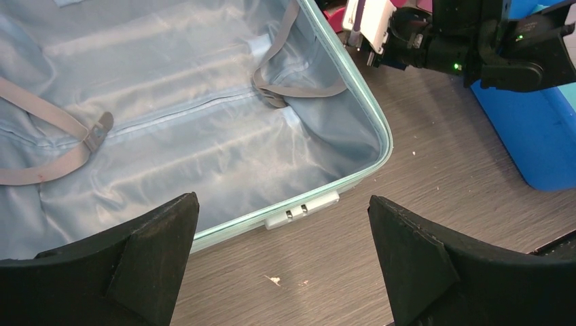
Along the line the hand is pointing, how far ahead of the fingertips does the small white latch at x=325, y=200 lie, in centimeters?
8.5 centimeters.
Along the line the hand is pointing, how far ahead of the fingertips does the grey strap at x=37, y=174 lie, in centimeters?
13.2 centimeters.
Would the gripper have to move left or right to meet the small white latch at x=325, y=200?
Right.
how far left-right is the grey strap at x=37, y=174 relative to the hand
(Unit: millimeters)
297 millimeters to the left.
